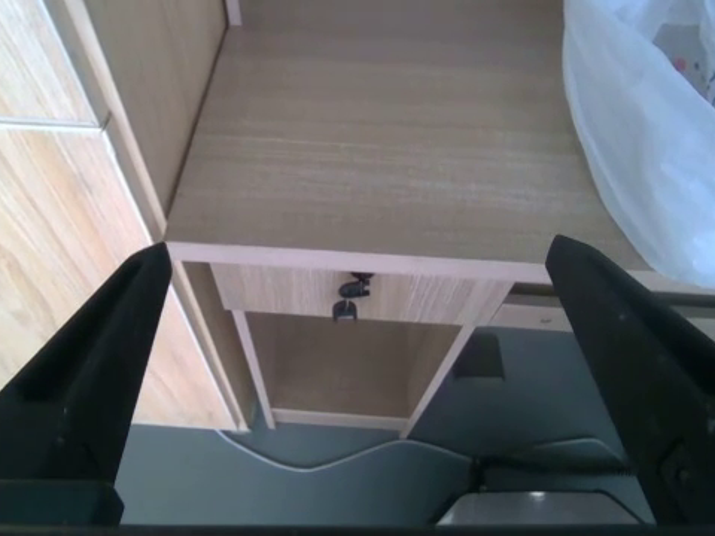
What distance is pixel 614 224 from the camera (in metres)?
0.445

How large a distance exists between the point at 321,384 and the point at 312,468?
0.564ft

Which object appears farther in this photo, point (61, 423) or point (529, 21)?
point (529, 21)

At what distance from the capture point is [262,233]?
0.403 meters

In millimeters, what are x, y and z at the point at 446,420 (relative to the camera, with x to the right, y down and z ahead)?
(172, 312, 1024)

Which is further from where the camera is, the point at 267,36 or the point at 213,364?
the point at 213,364

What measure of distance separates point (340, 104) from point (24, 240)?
0.321 m

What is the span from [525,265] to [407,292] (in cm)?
11.3

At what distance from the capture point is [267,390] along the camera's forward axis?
31.19 inches

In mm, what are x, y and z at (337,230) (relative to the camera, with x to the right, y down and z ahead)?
(-20, -30, 412)

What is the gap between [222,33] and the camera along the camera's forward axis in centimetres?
55.2

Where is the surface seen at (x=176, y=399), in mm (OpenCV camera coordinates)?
(-293, 212, 763)

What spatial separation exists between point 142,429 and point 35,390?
1005mm

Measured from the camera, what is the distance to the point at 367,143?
0.473 m

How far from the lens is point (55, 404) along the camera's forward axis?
0.246ft

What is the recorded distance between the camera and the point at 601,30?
1.404 ft

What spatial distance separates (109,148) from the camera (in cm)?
32.2

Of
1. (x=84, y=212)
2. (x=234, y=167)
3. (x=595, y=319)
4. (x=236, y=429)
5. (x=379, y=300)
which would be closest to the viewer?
(x=595, y=319)

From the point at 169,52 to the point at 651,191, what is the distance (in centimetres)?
38.7

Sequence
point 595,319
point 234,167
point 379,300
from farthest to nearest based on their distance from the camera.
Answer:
point 379,300 > point 234,167 > point 595,319

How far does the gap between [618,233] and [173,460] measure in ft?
2.819

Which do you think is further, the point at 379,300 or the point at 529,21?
the point at 529,21

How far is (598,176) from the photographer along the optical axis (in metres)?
0.453
